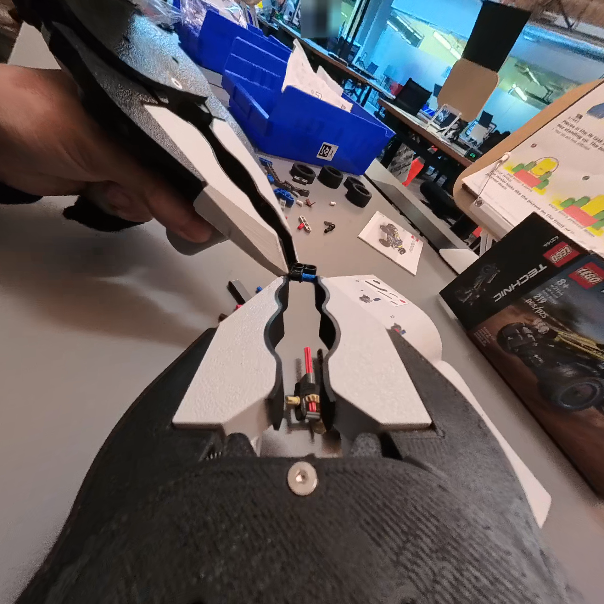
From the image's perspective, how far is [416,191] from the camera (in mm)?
3542

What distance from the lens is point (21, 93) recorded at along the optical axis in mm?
113

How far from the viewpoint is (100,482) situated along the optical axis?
0.052 meters

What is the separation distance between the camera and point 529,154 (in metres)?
0.379

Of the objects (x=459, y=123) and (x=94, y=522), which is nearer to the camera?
(x=94, y=522)

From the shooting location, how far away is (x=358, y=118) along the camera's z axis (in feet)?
1.509

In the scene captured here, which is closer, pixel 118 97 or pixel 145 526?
pixel 145 526

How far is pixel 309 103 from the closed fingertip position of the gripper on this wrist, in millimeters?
386

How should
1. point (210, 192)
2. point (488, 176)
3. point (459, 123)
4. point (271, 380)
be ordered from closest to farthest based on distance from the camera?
point (271, 380), point (210, 192), point (488, 176), point (459, 123)

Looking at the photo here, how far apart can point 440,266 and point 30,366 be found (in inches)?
19.94

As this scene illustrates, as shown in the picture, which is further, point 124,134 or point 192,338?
point 192,338

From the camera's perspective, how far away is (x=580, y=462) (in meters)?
0.249

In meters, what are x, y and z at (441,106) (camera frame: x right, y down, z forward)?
(0.934, -1.309, 1.700)

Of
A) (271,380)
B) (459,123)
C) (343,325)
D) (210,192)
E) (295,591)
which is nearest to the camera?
(295,591)

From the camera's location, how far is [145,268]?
0.195m

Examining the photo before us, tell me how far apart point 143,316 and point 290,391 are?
0.372 feet

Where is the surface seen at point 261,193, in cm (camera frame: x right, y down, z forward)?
(-2.4, -6.5, 15.2)

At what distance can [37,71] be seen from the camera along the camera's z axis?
0.118m

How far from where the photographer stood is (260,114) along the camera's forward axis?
1.325ft

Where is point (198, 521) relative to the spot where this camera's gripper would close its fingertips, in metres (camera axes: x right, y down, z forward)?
(-0.018, 0.053, -0.109)

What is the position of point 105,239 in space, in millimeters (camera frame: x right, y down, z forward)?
(-153, -49, 197)

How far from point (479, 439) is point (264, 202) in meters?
0.146

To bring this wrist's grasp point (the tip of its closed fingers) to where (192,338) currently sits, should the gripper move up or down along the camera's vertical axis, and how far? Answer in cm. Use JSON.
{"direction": "down", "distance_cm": 4.0}

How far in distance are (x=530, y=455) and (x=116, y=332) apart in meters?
0.364

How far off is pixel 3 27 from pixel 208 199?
3.473ft

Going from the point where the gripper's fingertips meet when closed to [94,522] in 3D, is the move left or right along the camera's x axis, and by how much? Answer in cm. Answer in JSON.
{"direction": "left", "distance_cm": 3.8}

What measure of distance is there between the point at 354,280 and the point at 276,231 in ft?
0.542
